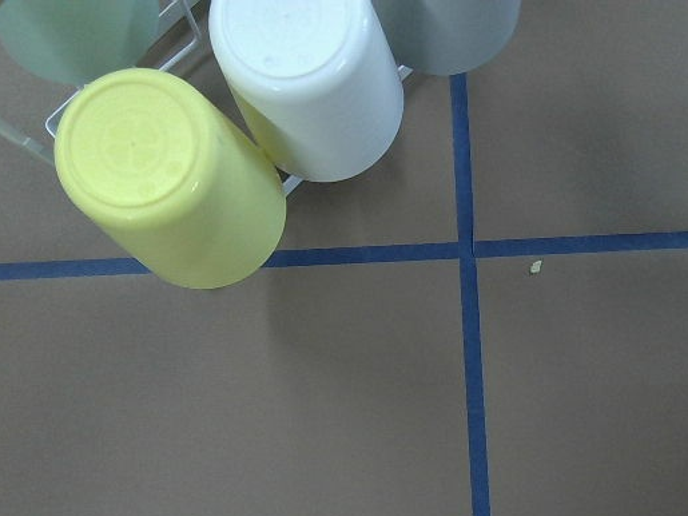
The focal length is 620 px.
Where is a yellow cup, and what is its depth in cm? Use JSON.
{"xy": [151, 163], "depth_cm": 20.7}
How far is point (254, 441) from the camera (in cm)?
35.3
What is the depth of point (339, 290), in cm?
36.0
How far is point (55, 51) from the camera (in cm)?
27.2
